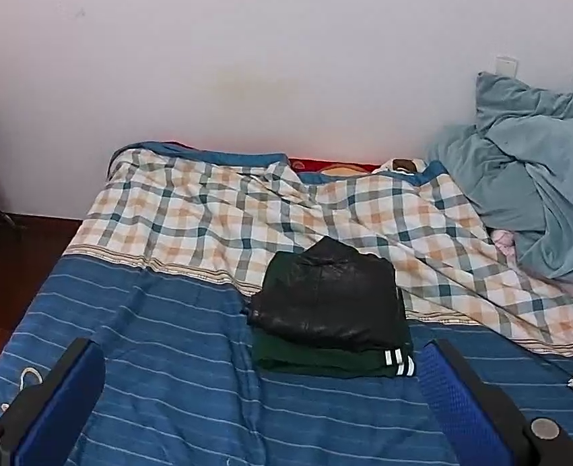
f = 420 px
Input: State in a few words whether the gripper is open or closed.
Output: Open, jaws apart
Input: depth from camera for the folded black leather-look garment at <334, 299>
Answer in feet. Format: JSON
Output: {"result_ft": 3.0}
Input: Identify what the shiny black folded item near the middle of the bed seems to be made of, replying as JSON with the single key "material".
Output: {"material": "leather or imitation leather"}
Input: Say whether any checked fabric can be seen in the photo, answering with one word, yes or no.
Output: Yes
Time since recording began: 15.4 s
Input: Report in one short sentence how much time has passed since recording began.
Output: 15.4 s have passed since recording began.
